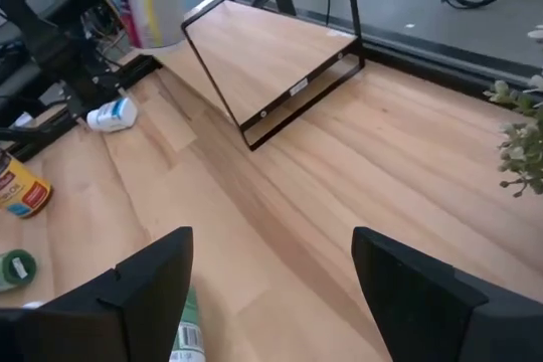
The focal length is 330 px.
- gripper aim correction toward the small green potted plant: 13.3 cm right, 1.6 cm up
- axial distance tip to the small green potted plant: 6.1 cm
